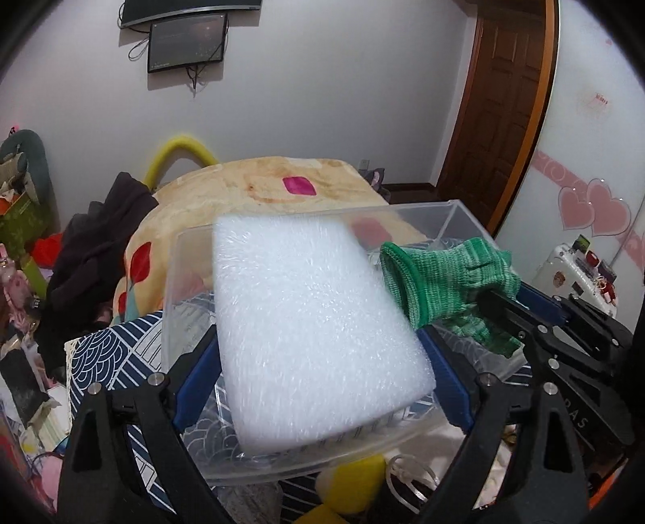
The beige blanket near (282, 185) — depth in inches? The depth is 26.7 inches.
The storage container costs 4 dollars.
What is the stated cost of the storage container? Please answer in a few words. 4 dollars
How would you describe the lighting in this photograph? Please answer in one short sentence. The scene is evenly lit and clearly visible.
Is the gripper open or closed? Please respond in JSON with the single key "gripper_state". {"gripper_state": "open"}
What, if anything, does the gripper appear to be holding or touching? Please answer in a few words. Apparently nothing is held
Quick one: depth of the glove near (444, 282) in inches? It's roughly 5.4 inches from the lens.
